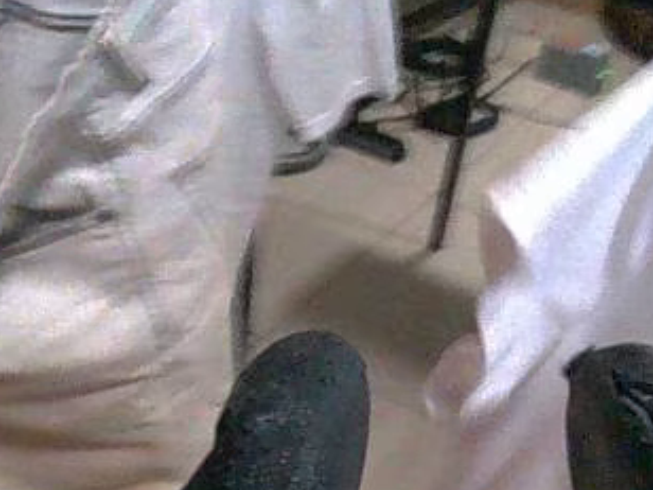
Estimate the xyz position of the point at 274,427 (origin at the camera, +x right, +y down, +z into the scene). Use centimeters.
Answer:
(-0.4, 1.6, 7.4)

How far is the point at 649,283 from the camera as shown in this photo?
33.9 centimetres

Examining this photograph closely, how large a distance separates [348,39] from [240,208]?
0.164 metres

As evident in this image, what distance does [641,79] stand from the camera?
1.127 feet

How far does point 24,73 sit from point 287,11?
8.23 inches

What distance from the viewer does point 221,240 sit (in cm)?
58.0

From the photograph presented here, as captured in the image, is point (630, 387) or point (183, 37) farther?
point (183, 37)

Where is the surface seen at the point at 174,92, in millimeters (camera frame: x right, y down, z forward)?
(-83, -83, 496)

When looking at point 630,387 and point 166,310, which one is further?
point 166,310

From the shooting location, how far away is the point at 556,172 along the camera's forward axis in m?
0.331

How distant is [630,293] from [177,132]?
0.279 m

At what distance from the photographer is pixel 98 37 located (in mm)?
478

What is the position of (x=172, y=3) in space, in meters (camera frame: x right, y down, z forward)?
(-0.080, -0.127, 0.477)

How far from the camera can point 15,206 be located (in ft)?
1.661

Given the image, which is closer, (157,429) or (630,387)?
(630,387)

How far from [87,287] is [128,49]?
15.3 cm

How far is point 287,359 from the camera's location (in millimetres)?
85

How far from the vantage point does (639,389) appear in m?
0.077

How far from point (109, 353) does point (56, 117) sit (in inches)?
6.34

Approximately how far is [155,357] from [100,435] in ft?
0.294

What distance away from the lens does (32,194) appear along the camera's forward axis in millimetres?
505
